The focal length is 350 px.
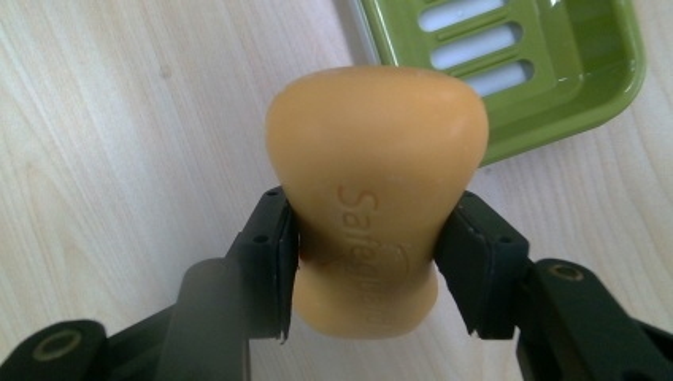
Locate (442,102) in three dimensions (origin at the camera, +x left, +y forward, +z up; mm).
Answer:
(-21, 68, 17)

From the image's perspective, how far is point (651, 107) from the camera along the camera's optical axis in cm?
16.3

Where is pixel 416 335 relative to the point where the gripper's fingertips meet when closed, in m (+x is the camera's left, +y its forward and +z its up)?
(-0.033, 0.065, -0.069)

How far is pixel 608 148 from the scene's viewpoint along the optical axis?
16.6 centimetres

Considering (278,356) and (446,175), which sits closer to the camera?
(446,175)

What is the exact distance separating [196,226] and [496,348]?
0.17 meters

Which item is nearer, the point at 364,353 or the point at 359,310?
the point at 359,310

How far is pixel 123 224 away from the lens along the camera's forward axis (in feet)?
0.56

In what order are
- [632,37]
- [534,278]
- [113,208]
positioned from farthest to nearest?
[113,208] > [632,37] > [534,278]

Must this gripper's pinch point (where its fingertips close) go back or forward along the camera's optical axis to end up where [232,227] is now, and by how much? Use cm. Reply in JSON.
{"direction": "forward", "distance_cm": 5.9}

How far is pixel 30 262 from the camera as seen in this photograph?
17.5cm

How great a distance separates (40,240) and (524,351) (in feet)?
0.71

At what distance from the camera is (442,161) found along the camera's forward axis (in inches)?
2.73

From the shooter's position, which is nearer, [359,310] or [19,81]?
[359,310]

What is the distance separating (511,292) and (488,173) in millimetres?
109

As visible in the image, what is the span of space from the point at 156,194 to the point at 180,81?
0.06m

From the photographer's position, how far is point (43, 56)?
16.4cm

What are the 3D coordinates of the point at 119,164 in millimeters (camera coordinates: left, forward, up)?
(106, 169, 13)

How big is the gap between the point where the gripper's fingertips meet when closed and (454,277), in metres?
0.04

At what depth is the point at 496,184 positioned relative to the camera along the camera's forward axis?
0.17 metres

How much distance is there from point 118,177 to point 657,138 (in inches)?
10.35

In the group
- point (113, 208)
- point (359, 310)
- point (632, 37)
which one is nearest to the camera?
point (359, 310)

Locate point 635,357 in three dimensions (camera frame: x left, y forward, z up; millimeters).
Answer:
(-41, 47, -23)

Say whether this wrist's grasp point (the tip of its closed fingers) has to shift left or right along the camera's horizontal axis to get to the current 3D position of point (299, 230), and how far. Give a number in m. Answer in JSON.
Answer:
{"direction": "left", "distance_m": 0.018}

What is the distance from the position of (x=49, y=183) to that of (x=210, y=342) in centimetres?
17.4

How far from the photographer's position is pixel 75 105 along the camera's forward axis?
166 mm

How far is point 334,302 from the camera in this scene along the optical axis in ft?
0.31
